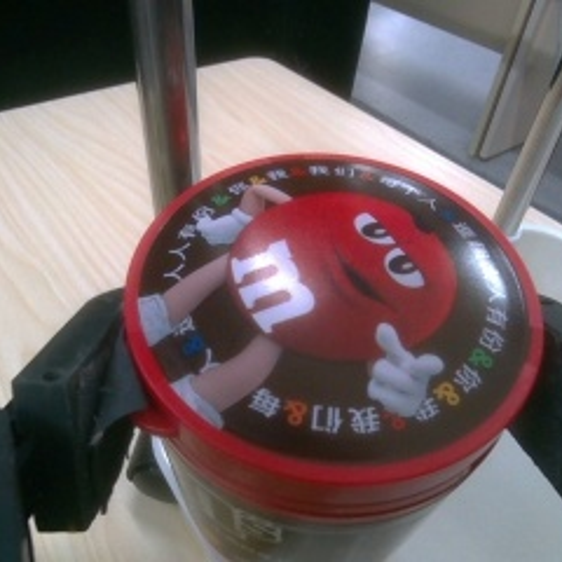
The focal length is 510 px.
Operator: how far away is the red cartoon character seen at (336,275) from the red lid seen at (333,314)
Robot: My estimate is 0.7 cm.
Operator: For my lab report, what is the width of the red lid seen at (333,314)?
Robot: Maybe 6.2 cm.
Operator: The red cartoon character seen at (336,275) is how far from the camera?
Robot: Depth: 8.0 cm.
